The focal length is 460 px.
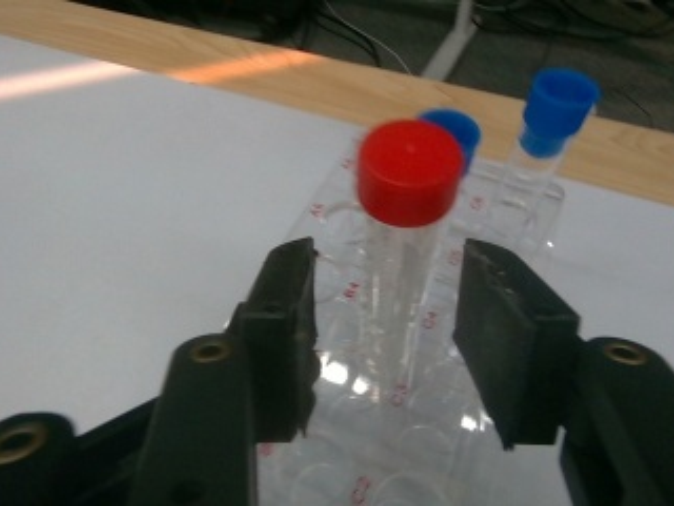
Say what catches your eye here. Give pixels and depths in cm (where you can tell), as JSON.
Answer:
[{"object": "red-capped tube", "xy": [409, 243], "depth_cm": 9.6}, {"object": "clear rack", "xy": [359, 420]}]

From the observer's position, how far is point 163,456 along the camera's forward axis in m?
0.051

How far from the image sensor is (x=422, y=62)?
1477mm

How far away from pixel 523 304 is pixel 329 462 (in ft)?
0.397

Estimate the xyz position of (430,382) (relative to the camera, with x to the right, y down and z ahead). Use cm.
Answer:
(3.6, 5.0, 17.7)

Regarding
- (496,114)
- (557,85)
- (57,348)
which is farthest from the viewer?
(496,114)

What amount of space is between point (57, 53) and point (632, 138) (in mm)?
429

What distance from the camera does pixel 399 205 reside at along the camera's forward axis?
0.086 metres

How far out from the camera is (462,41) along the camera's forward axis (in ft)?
4.860

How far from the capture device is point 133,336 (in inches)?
8.14

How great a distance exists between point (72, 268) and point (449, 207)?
21.0 cm

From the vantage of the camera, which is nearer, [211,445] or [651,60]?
[211,445]

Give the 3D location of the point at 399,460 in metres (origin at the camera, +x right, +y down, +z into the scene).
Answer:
(0.022, 0.075, 0.164)

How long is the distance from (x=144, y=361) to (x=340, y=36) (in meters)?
1.605

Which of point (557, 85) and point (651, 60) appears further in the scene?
point (651, 60)

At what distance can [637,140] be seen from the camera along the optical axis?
30.8 cm

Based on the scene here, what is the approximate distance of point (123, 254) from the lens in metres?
0.235

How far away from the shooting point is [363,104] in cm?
34.0
